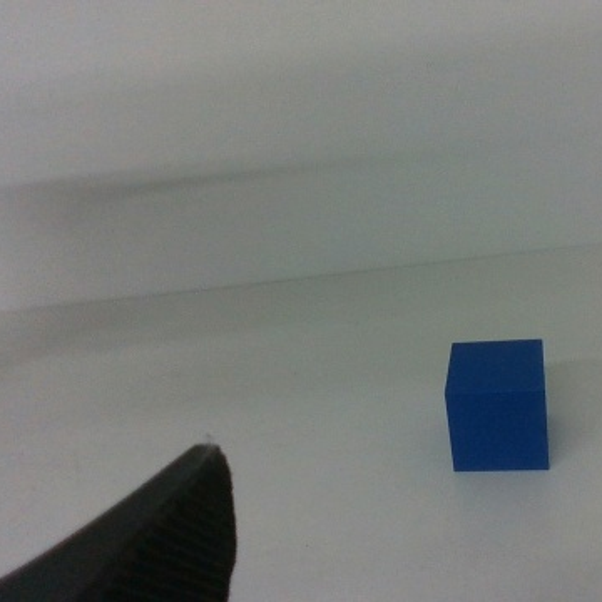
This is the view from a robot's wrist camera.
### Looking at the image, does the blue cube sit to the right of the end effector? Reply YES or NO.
YES

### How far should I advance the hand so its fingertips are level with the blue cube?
approximately 230 millimetres

